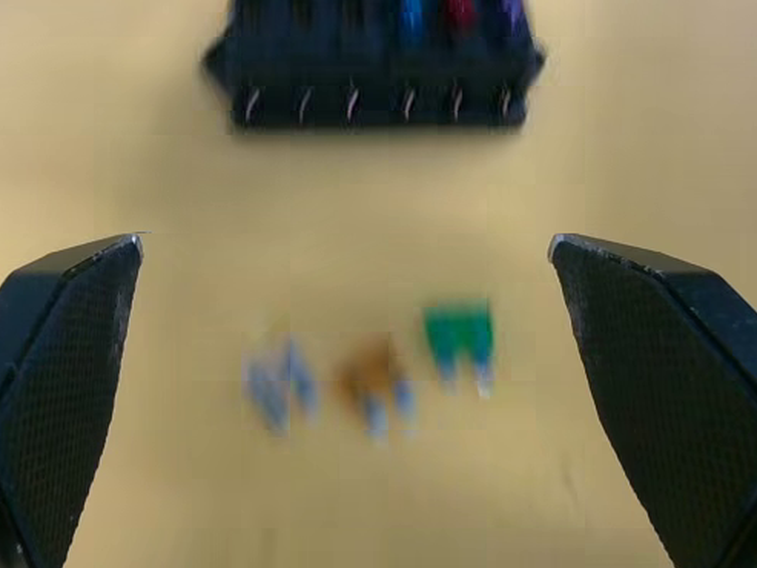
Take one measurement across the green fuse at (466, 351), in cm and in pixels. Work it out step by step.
Physical size: about 1.6 cm
Edges: (431, 354), (492, 349)
Size in pixels = sqrt((492 - 431)^2 + (354 - 349)^2) = 61 px
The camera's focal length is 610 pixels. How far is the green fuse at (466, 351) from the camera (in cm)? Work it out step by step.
Distance from the camera = focal length * physical size / size in pixels = 610 * 1.6 / 61 = 16.0 cm
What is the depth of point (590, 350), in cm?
9.0
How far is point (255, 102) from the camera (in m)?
0.184
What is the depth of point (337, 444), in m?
0.151
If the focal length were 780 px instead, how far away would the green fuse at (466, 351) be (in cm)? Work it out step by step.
Distance from the camera = focal length * physical size / size in pixels = 780 * 1.6 / 61 = 20.5 cm
